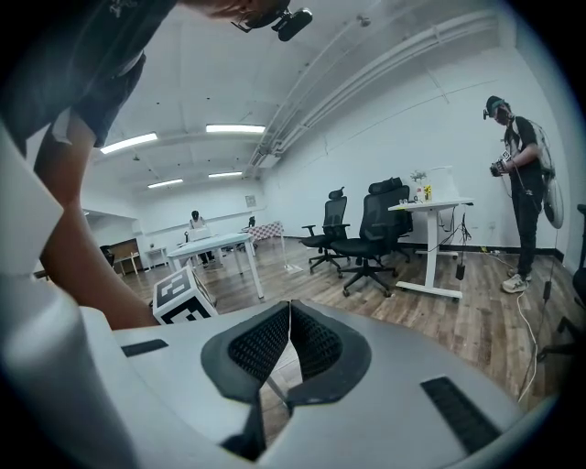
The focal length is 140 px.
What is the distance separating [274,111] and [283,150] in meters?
1.053

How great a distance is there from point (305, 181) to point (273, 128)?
1.716m

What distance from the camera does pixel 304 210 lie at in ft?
12.890

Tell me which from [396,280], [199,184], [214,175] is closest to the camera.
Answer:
[396,280]

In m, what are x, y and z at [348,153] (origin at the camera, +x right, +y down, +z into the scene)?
(1.090, -1.528, 2.353)

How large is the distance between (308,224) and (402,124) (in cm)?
312.4

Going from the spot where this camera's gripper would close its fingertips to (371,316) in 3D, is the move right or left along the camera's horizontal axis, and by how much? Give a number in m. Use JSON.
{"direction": "right", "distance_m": 0.599}

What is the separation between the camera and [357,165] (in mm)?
2265

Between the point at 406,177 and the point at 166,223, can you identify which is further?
the point at 166,223

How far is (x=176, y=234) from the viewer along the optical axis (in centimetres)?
457.0

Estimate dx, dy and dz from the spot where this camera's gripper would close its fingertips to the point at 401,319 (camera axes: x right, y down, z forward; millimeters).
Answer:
(772, 553, 615)

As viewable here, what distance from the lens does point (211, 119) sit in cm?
245.3

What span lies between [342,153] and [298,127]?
1085 mm

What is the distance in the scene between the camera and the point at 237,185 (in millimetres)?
5492

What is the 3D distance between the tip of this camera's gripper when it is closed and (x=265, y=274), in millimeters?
2156

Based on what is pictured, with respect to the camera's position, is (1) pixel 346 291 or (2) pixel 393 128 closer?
(1) pixel 346 291

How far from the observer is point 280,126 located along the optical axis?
296.8 cm

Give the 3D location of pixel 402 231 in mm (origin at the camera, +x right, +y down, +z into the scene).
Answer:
(1336, -15, 1416)

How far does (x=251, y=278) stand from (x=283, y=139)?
11.266ft

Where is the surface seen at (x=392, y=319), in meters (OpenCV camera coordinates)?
(0.709, 0.613, 0.756)

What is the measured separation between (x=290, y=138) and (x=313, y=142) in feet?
1.865

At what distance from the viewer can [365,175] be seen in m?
2.189

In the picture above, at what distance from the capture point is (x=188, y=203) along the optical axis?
470.4 cm

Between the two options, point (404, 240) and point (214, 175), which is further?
point (214, 175)

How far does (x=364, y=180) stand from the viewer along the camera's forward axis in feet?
7.327

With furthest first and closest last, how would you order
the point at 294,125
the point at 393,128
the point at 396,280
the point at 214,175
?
the point at 214,175 → the point at 294,125 → the point at 393,128 → the point at 396,280

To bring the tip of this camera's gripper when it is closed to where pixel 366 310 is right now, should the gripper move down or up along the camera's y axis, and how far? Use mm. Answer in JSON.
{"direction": "down", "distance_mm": 561}
